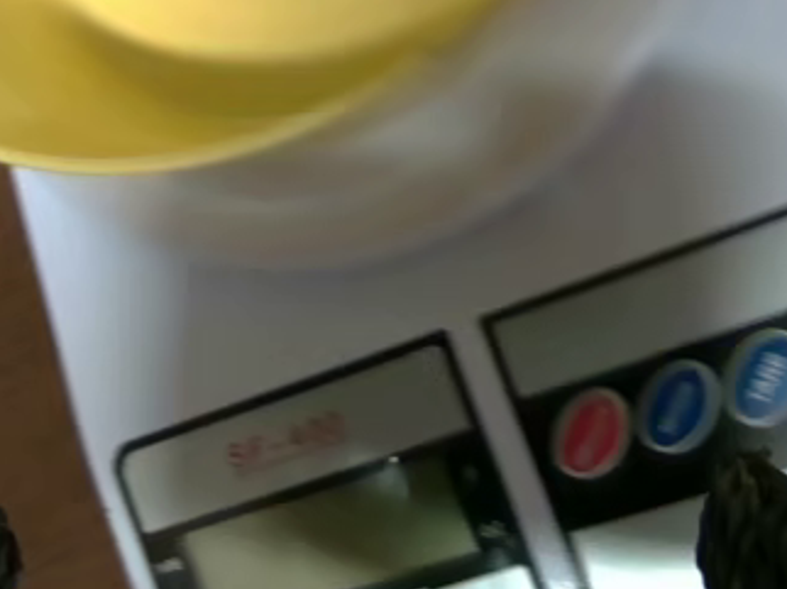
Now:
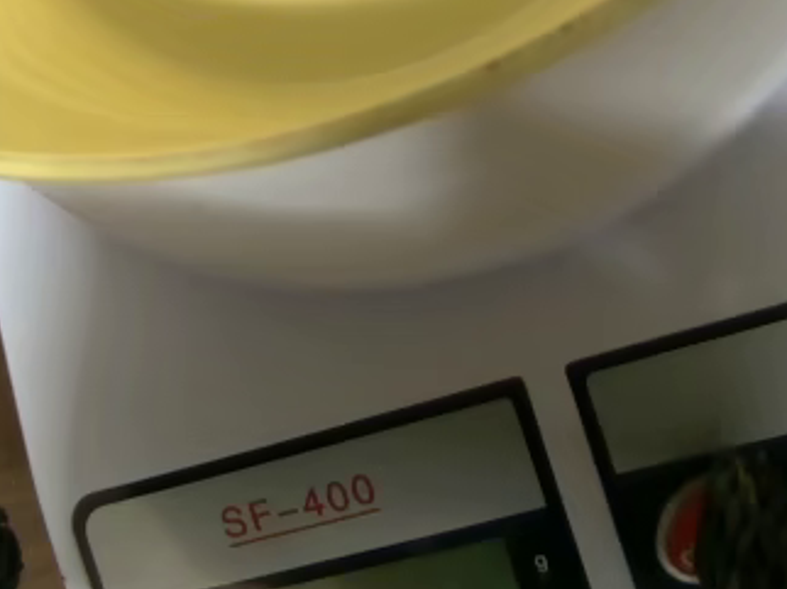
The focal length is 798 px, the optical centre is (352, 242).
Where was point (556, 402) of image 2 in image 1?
[472, 346]
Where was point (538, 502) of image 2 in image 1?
[463, 424]
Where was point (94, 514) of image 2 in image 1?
[129, 457]
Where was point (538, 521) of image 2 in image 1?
[465, 439]
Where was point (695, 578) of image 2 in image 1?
[584, 473]
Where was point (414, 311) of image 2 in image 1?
[365, 284]
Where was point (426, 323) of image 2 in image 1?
[374, 293]
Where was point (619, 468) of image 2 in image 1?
[523, 394]
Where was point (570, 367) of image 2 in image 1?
[481, 318]
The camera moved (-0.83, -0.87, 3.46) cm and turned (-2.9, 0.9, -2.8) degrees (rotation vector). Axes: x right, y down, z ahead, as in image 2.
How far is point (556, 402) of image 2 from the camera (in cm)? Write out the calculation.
Match in image 1: (472, 346)
Lens distortion: small
Corrected for the turn = (472, 346) rotated by (2.9, -0.9, 2.8) degrees = (454, 310)
Shift in x = 454 − 556 = -102 px
Pixels from centre = 454 − 352 = 102 px
Depth = (focal length × move right − pixels from centre × move ahead) / shift = (798 × (-0.83) − 102 × 3.46) / (-102) = (-662.34 − 352.92) / (-102) = -1015.26 / (-102) = 10.0 cm
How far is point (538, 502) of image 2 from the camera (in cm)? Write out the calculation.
Match in image 1: (463, 424)
Lens distortion: small
Corrected for the turn = (463, 424) rotated by (2.9, -0.9, 2.8) degrees = (441, 386)
Shift in y = 386 − 502 = -116 px
Pixels from centre = 386 − 242 = 144 px
Depth = (focal length × move down − pixels from centre × move ahead) / shift = (798 × (-0.87) − 144 × 3.46) / (-116) = (-694.26 − 498.24) / (-116) = -1192.5 / (-116) = 10.3 cm
